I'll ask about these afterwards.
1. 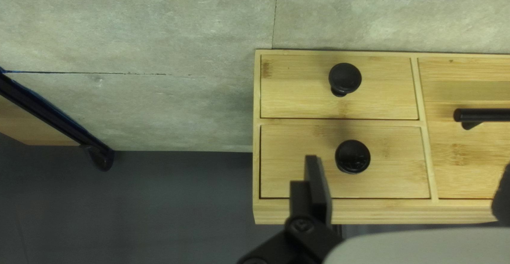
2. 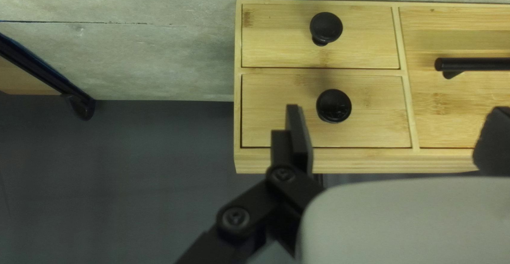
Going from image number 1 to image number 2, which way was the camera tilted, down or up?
Down.
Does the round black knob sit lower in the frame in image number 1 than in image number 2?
Yes.
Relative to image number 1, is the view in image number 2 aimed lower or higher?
Lower.
